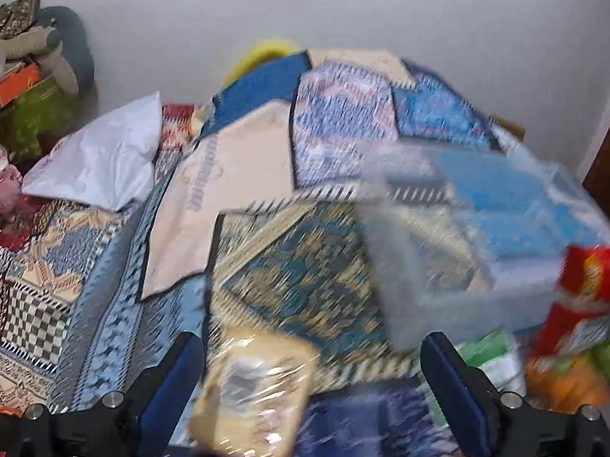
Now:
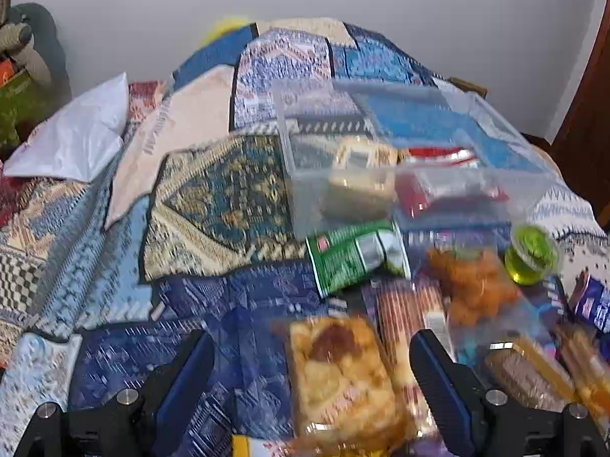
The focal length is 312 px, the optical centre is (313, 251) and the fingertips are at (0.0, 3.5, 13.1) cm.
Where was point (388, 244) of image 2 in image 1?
[511, 373]
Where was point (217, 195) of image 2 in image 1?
[292, 284]
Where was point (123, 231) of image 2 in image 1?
[170, 315]
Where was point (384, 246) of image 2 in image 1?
[507, 375]
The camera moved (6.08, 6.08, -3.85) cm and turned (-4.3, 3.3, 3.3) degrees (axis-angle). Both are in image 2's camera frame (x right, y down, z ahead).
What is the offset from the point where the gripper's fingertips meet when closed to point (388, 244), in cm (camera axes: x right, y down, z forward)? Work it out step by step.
Match in image 1: (511, 373)
Lens distortion: too large to triangulate
Depth by eye ≈ 20.5 cm
Right of the camera = (x − centre x) × depth / focal length = (388 − 313) × 20.5 / 312 = 4.9 cm
Down from the camera = (y − centre y) × depth / focal length = (244 − 251) × 20.5 / 312 = -0.5 cm
From the fingertips = (right, down, depth) − fingertips = (4.9, -0.5, 20.5) − (0.0, 3.5, 13.1) = (4.9, -4.0, 7.4) cm
Is that point where the fingertips would close? no
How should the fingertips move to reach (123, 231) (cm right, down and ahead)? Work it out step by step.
Match in image 1: (170, 315)
Lens distortion: too large to triangulate
Depth by eye ≈ 26.4 cm
Right of the camera ≈ -18.6 cm
Down from the camera ≈ -2.0 cm
From the fingertips = (right, down, depth) − fingertips = (-18.6, -2.0, 26.4) − (0.0, 3.5, 13.1) = (-18.6, -5.5, 13.3) cm
Is that point where the fingertips would close? no
